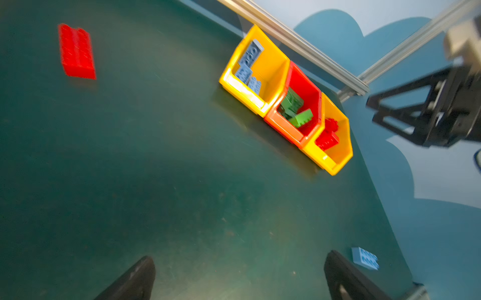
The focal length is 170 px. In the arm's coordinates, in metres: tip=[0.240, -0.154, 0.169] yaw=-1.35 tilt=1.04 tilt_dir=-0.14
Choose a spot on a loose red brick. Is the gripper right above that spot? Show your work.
Loose red brick: at (77, 52)
Going straight down, the gripper lands at: (170, 260)
Gap right in the image ≈ -0.164 m
Gap up in the image ≈ 0.235 m
Image right, in the arm's axes = (cos(yaw), sin(yaw)) = (cos(-1.35), sin(-1.35)) = (0.219, -0.976)
Image up, in the arm's axes = (-sin(yaw), cos(yaw)) = (0.976, 0.219)
Move = gap right × image right + gap up × image up = -0.164 × (0.219, -0.976) + 0.235 × (0.976, 0.219) = (0.193, 0.212) m
Goal = tip + move = (0.240, -0.154) + (0.193, 0.212) = (0.433, 0.058) m
Distance to move = √(0.193² + 0.212²) = 0.287 m
Lined up (within 0.02 m)? 0.287 ≥ 0.02, so no
